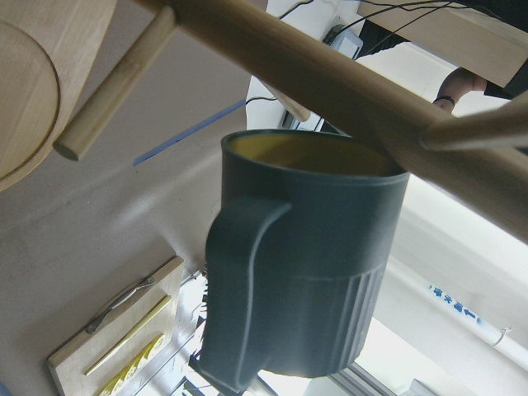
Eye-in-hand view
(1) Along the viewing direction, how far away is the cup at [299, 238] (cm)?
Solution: about 13.5 cm
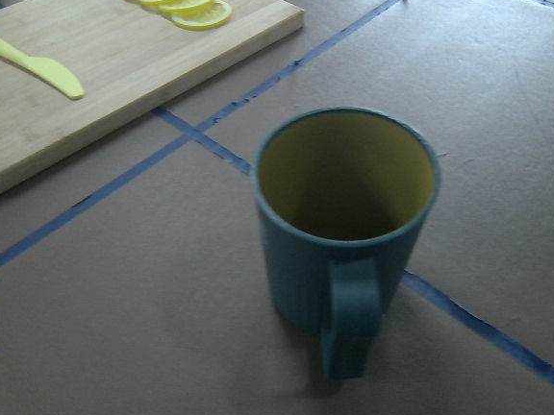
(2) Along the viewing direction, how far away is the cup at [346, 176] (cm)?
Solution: about 25.0 cm
